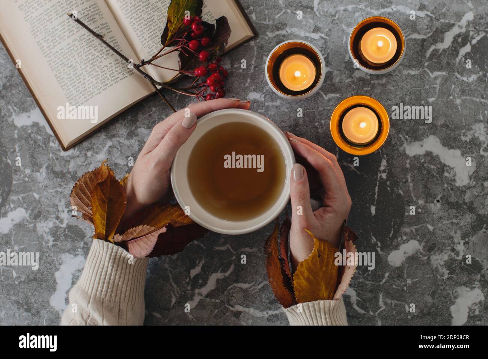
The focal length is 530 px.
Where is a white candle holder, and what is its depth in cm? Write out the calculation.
Pixel: (289, 52)
Edge pixels: (266, 80), (322, 55)
Span in the image = √((322 - 266)² + (80 - 55)²) = 61 px
True span ≈ 6.1 cm
Depth = focal length × true span / span in the image = 530 × 6.1 / 61 = 53.0 cm
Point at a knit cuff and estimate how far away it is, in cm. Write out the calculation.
Pixel: (113, 274)
Edge pixels: (87, 258), (143, 292)
Span in the image = √((143 - 87)² + (292 - 258)²) = 66 px
True span ≈ 6.4 cm
Depth = focal length × true span / span in the image = 530 × 6.4 / 66 = 51.4 cm
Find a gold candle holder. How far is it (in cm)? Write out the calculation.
Pixel: (341, 118)
Edge pixels: (333, 138), (386, 110)
Span in the image = √((386 - 333)² + (138 - 110)²) = 60 px
True span ≈ 5.9 cm
Depth = focal length × true span / span in the image = 530 × 5.9 / 60 = 52.1 cm
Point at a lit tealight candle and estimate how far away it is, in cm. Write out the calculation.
Pixel: (360, 125)
Edge pixels: (360, 106), (360, 144)
Span in the image = 144 - 106 = 38 px
True span ≈ 3.8 cm
Depth = focal length × true span / span in the image = 530 × 3.8 / 38 = 53.0 cm
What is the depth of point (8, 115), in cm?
56.7
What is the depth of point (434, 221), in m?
0.54
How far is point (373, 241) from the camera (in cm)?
54.3
